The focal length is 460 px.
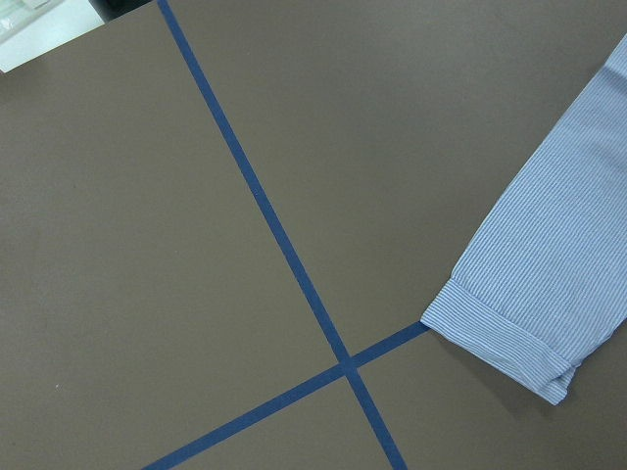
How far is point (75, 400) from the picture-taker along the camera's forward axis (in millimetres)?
374

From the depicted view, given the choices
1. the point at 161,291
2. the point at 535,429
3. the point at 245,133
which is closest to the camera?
the point at 535,429

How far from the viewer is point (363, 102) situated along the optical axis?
16.48 inches

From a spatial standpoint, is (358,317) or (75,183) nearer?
(358,317)

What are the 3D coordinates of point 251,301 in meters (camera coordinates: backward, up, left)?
(-0.383, -0.053, 0.053)

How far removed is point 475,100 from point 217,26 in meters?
0.257

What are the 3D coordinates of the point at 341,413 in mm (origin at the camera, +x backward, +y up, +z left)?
(-357, -138, -22)

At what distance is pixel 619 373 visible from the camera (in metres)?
0.351

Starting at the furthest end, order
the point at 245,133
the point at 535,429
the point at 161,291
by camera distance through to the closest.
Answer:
the point at 245,133 > the point at 161,291 > the point at 535,429

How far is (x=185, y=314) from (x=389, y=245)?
182 millimetres

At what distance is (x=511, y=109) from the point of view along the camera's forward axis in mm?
407

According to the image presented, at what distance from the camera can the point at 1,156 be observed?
1.416ft

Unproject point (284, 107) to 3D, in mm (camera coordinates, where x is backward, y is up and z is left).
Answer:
(-423, 121, 27)

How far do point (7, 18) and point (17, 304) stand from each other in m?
0.417

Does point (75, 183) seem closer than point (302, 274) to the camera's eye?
No

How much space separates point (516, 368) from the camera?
345 millimetres

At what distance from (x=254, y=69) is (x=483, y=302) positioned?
29.6cm

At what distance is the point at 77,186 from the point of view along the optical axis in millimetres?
419

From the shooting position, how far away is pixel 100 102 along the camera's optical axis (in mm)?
438

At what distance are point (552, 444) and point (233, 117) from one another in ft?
1.242

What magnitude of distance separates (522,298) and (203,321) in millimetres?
261

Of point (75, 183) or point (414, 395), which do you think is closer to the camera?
point (414, 395)

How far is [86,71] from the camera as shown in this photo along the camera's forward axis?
1.466 feet
